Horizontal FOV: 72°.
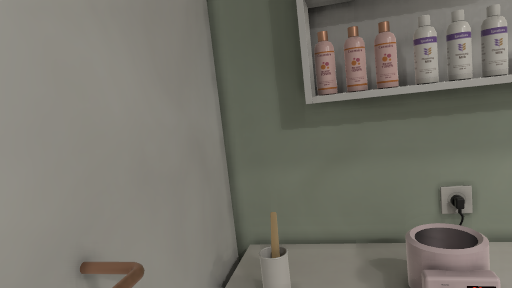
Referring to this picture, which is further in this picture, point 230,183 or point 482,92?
point 230,183

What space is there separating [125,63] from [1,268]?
1.317 feet

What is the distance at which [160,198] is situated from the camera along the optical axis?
0.76 m

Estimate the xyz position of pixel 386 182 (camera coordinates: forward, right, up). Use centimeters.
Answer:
(108.6, 40.3, -11.9)

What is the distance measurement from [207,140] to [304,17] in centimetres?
43.7

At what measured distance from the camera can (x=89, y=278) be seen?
0.54 metres

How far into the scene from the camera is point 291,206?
1.17 m

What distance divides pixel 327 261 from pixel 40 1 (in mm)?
917

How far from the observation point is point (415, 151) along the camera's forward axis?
105.4 centimetres

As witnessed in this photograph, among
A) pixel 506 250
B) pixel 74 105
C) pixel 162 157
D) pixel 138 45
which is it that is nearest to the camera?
pixel 74 105

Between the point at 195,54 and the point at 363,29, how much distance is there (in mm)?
495

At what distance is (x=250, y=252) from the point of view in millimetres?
1147

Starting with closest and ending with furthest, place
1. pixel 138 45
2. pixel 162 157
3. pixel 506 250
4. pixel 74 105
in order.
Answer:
pixel 74 105, pixel 138 45, pixel 162 157, pixel 506 250

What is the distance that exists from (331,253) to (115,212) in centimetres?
70.0

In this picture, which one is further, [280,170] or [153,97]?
[280,170]

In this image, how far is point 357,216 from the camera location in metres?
1.12

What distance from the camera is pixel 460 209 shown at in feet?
3.32

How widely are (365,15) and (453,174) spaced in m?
0.53

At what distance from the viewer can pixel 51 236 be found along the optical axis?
473mm

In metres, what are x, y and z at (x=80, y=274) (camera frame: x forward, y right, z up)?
(0.518, -0.259, -0.192)

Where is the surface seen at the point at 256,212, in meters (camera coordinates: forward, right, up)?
(1.199, 0.002, -0.233)

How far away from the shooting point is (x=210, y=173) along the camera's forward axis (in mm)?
1046

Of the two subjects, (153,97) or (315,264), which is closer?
(153,97)
